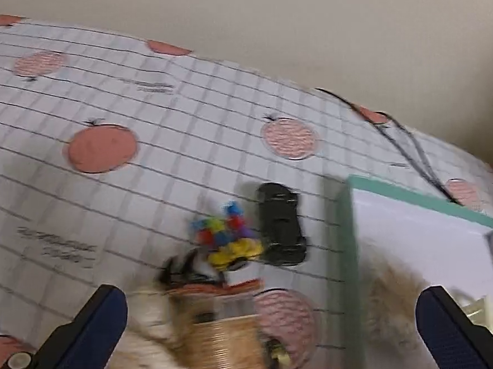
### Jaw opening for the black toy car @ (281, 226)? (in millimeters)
36 millimeters

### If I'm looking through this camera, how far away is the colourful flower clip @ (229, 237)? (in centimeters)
23 centimeters

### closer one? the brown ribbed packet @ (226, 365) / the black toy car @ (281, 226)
the brown ribbed packet

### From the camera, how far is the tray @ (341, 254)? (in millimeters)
286 millimeters

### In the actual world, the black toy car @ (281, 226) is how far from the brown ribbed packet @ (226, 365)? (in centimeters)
12 centimeters

